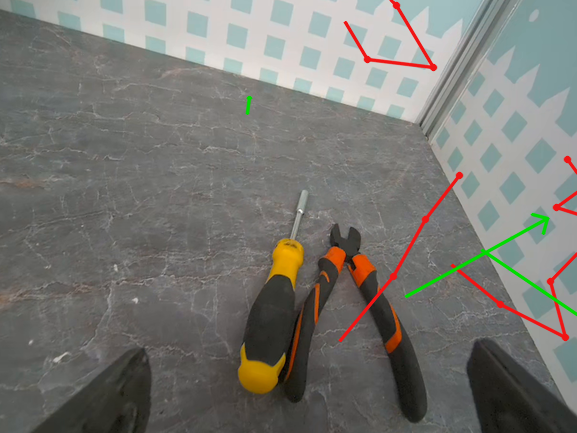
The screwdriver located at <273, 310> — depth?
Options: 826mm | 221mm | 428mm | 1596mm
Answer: 221mm
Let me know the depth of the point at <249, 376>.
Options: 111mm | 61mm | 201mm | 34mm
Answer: 201mm
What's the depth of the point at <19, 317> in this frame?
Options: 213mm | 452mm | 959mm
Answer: 213mm
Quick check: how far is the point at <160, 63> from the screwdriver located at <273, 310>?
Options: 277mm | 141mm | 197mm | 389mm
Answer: 389mm
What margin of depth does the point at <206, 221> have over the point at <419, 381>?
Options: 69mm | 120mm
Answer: 69mm
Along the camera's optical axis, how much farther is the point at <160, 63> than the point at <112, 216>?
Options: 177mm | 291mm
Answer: 177mm
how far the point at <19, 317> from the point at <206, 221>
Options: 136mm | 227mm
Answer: 136mm
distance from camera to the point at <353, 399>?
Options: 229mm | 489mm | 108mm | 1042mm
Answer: 229mm
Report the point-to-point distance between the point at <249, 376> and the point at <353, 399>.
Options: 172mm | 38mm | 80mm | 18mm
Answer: 80mm
